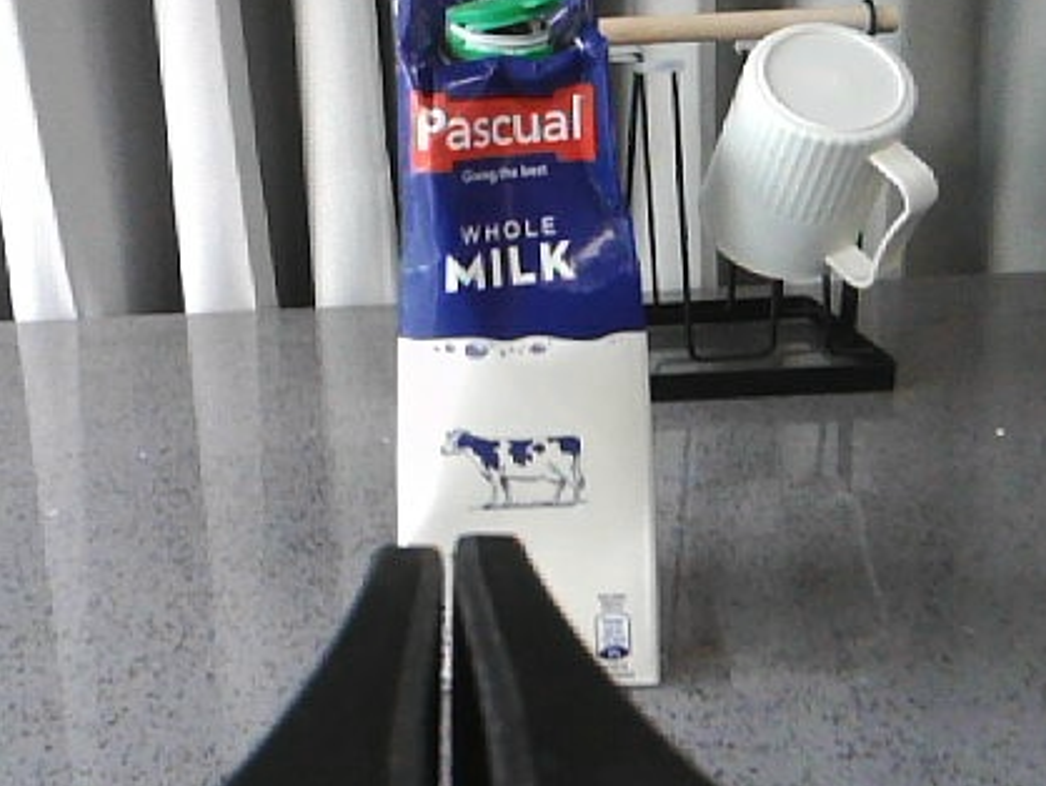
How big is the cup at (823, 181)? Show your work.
Physical size ≈ 11.9 cm
Opposite edges: (789, 279), (873, 38)
Apparent size = √((873 − 789)² + (279 − 38)²) = 255 px
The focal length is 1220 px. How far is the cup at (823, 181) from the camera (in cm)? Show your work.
Distance = focal length × physical size ÷ apparent size = 1220 × 11.9 ÷ 255 = 56.9 cm
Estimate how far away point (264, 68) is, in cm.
77.3
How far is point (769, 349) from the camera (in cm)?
63.4
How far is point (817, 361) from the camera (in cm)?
61.9
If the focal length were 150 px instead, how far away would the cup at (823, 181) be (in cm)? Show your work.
Distance = focal length × physical size ÷ apparent size = 150 × 11.9 ÷ 255 = 7.0 cm
